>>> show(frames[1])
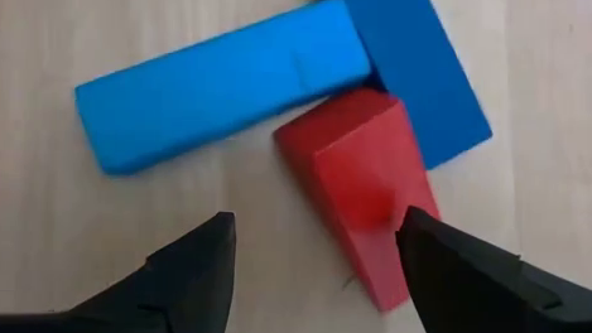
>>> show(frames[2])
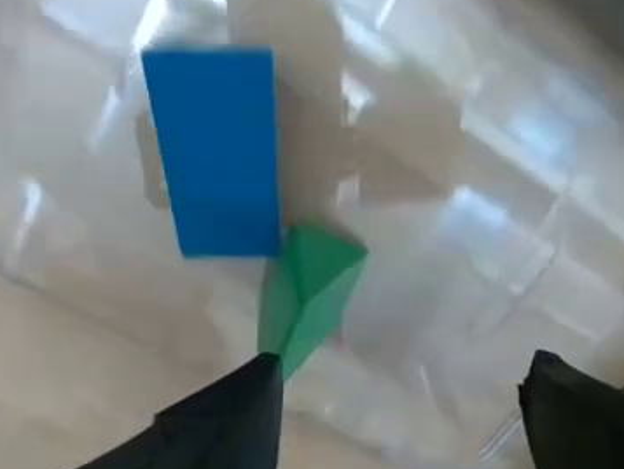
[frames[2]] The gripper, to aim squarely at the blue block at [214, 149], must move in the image up.
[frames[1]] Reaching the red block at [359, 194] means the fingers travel 1.0 centimeters right, 1.0 centimeters up and 0.1 centimeters back.
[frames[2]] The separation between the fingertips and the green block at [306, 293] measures 5.2 centimeters.
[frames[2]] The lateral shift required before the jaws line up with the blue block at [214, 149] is 4.7 centimeters left.
